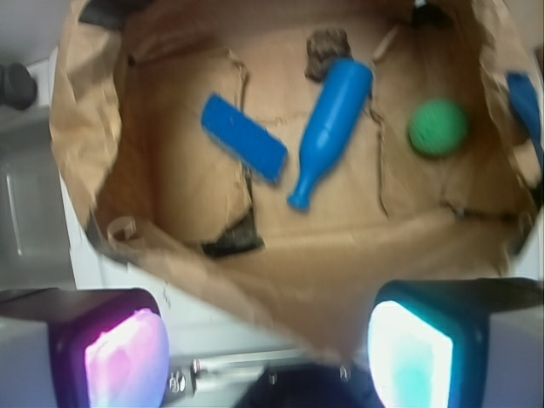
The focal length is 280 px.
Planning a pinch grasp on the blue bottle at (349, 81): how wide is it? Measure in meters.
The true width of the blue bottle at (349, 81) is 0.031 m.
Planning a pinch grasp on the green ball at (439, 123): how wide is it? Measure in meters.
The true width of the green ball at (439, 123) is 0.039 m.
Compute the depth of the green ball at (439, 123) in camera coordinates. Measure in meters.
In camera coordinates, the green ball at (439, 123) has a depth of 0.188 m.
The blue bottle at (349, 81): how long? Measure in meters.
In the real world, the longest dimension of the blue bottle at (349, 81) is about 0.112 m.
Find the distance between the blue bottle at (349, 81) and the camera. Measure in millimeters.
Seen from the camera, the blue bottle at (349, 81) lies at a depth of 194 mm.
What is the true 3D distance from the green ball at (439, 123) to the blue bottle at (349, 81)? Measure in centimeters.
A string stretched from the green ball at (439, 123) to the blue bottle at (349, 81) would measure 6.9 cm.
